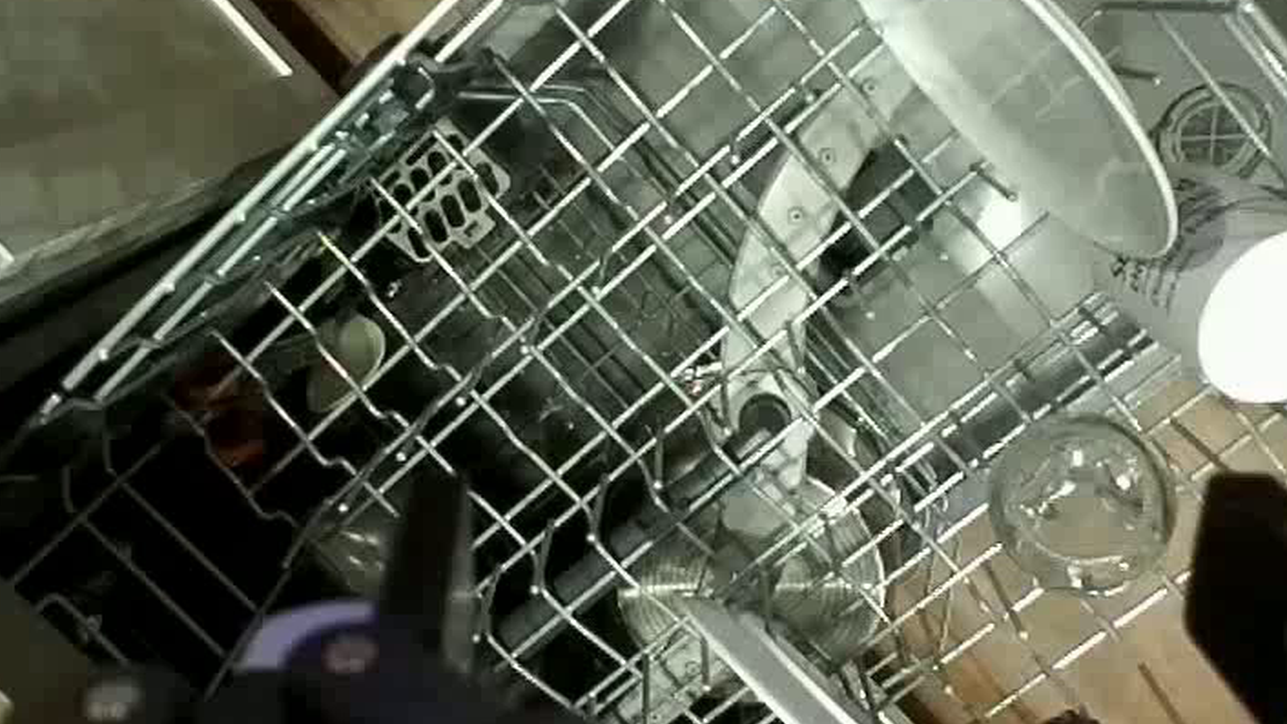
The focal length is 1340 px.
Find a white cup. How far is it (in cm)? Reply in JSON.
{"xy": [1251, 298], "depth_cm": 55.7}
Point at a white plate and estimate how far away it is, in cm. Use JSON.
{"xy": [992, 51], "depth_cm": 56.5}
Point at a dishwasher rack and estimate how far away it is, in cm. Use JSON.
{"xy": [514, 216], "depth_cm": 72.4}
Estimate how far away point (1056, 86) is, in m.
0.532
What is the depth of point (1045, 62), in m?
0.521
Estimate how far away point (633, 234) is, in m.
0.682
